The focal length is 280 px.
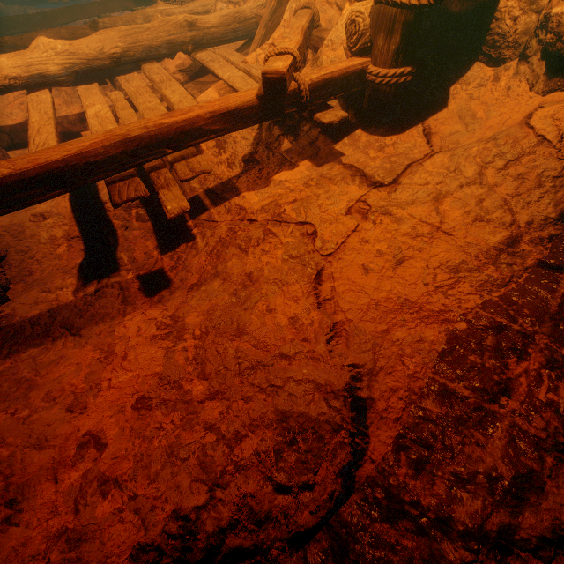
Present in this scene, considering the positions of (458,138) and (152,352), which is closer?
(152,352)

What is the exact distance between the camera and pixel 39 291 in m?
2.30

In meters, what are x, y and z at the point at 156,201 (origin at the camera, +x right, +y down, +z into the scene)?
(-1.31, -0.84, 2.93)

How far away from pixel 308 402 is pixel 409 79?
261cm

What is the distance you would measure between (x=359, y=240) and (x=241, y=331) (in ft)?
3.43

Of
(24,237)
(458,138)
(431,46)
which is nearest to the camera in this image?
(458,138)

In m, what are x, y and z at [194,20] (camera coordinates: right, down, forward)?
(-1.14, -3.38, 3.65)

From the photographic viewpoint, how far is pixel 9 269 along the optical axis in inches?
107

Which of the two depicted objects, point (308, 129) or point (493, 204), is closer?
point (493, 204)

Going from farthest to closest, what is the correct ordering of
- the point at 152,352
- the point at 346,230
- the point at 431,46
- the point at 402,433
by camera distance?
1. the point at 431,46
2. the point at 346,230
3. the point at 152,352
4. the point at 402,433

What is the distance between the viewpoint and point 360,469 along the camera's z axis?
111 centimetres

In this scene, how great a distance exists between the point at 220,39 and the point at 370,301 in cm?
434

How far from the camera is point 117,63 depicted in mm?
3527

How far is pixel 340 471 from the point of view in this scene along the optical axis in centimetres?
111

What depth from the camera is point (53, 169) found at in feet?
6.04

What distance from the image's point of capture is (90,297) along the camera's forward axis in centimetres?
212

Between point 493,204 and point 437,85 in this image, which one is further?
point 437,85

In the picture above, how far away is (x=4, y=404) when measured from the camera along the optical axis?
1353 mm

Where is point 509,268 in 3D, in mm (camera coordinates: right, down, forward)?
(1349, -81, 1670)

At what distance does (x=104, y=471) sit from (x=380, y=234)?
194 centimetres

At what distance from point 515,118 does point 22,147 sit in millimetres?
5403

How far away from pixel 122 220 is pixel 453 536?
10.9ft

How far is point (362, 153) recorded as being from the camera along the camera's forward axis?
267 centimetres
